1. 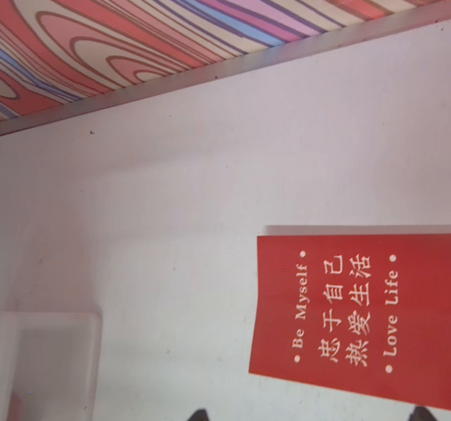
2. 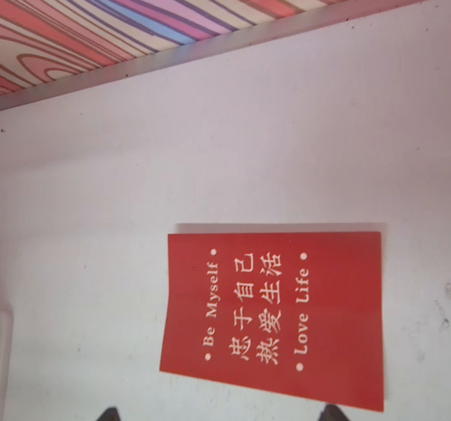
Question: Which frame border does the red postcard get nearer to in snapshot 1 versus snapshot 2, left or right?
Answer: Right

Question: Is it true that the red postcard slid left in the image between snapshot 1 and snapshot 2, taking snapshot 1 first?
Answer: Yes

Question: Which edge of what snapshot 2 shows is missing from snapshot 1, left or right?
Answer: Right

